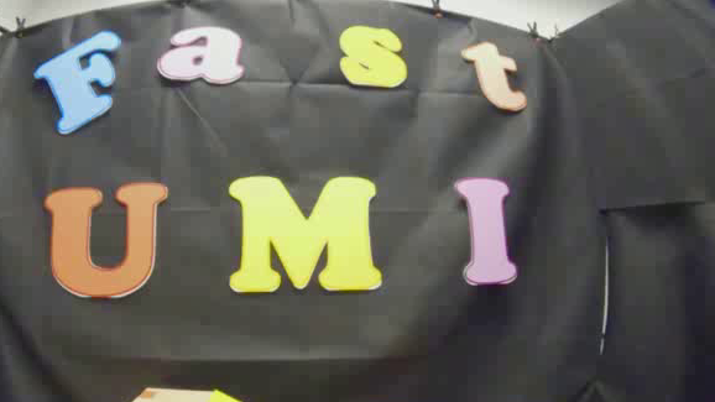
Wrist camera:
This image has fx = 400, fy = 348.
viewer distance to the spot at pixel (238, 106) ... 94.5 cm
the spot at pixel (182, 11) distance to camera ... 98.1 cm
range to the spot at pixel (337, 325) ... 87.3 cm
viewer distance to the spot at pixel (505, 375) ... 92.5 cm
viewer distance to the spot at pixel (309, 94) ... 98.3 cm
